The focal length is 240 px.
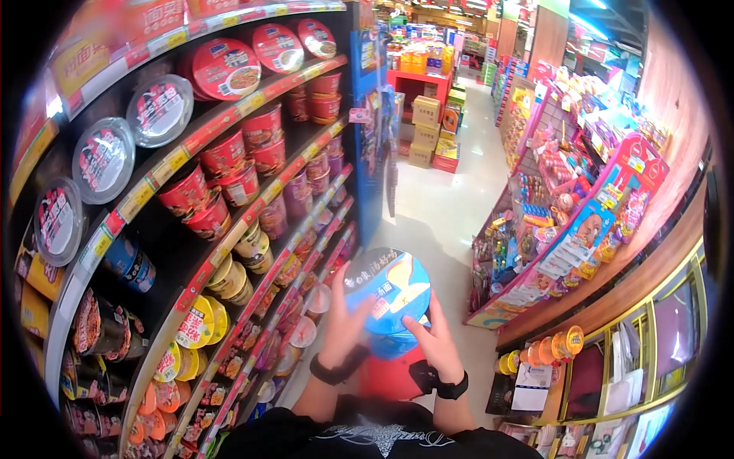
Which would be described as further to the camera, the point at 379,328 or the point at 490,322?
the point at 490,322

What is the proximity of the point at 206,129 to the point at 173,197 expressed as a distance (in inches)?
6.03

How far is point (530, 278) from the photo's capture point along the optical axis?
77.1cm

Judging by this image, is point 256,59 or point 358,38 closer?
point 256,59

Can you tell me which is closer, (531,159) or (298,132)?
(298,132)

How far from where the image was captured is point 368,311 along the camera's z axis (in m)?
0.326

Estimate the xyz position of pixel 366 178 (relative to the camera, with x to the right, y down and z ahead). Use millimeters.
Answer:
(7, -250, 1258)

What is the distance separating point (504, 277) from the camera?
1.036m

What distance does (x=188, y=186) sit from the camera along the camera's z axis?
37.6 cm

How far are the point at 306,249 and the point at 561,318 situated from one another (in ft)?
4.309

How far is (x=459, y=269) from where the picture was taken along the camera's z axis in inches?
60.87

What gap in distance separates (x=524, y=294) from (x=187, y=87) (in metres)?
1.313

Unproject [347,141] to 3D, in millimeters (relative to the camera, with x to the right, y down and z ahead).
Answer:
(-80, -376, 1017)

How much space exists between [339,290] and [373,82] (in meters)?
0.901

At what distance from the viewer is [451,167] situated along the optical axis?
2.371 m

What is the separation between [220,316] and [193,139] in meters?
0.473

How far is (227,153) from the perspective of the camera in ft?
1.509

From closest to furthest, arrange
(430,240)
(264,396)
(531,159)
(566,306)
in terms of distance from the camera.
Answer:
(566,306), (264,396), (531,159), (430,240)

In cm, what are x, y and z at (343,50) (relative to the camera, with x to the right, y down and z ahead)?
(-7.9, -65.9, 70.5)

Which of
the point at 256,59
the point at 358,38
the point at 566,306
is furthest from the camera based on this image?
the point at 566,306

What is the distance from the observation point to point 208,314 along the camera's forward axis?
0.456 meters

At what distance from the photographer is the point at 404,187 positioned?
2.180m

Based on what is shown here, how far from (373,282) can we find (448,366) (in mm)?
174
